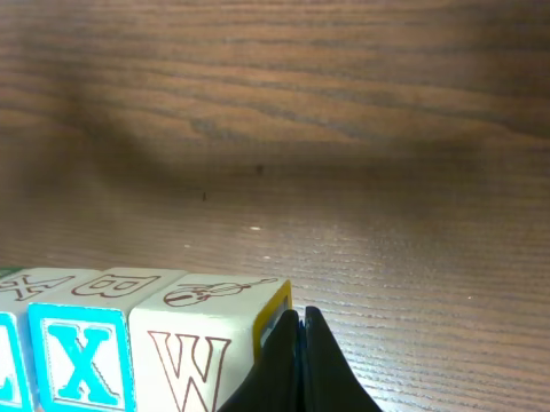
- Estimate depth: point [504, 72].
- Around 18.6 cm.
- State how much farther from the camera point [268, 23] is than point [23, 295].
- Around 12.4 cm.
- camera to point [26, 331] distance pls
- Around 9.4 cm.
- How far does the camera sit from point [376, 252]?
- Around 19.4 cm.
